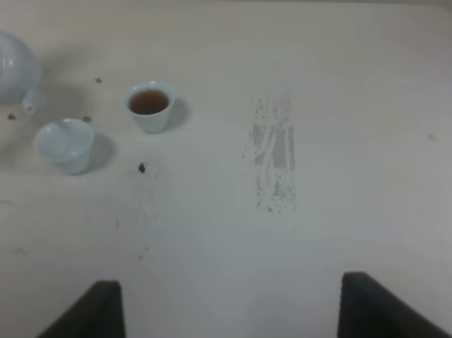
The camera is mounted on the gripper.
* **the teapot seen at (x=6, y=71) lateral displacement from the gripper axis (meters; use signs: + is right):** -0.18
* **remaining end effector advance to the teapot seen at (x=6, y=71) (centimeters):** 33
